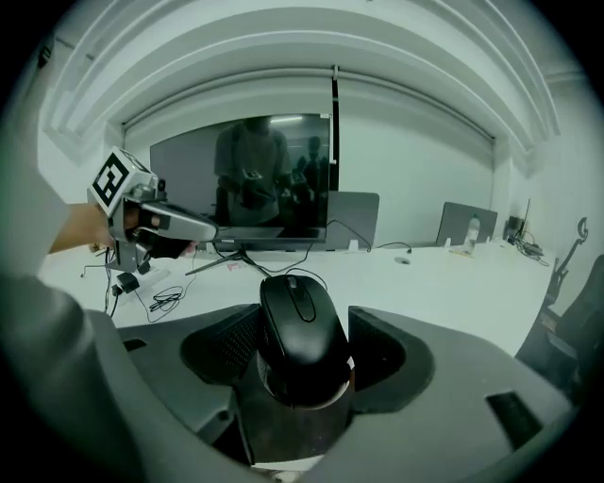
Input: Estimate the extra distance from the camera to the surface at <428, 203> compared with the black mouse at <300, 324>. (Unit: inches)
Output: 28.9 in.
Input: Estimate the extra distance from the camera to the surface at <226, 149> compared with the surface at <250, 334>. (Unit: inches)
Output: 10.3 in.
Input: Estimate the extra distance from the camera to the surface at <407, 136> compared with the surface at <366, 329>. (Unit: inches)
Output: 24.3 in.
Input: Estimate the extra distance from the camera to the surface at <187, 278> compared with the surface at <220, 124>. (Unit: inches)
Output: 3.4 in.
